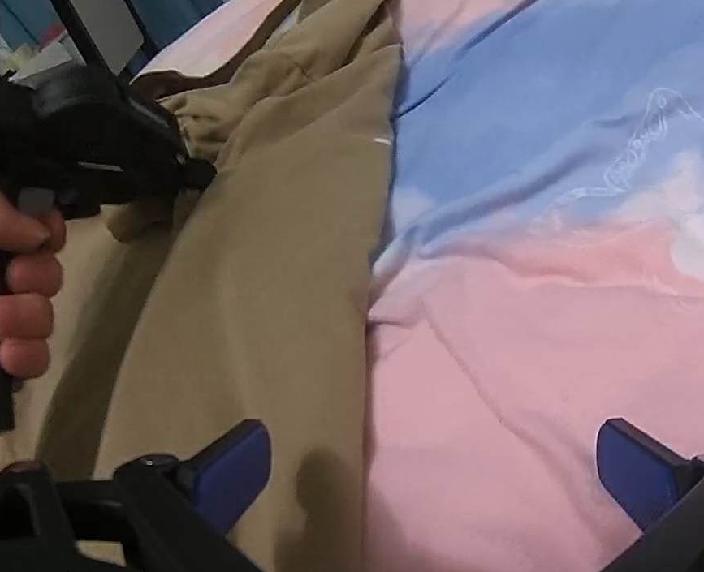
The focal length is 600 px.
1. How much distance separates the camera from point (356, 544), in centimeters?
16.4cm
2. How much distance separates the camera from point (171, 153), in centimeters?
28.5cm
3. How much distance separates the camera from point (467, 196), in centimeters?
23.5cm
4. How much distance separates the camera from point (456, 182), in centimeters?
24.7cm
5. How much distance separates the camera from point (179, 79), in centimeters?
44.4cm
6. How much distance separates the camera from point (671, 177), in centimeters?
18.9cm
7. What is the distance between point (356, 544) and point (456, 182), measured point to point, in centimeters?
15.1cm
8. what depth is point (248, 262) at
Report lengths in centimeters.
26.8cm
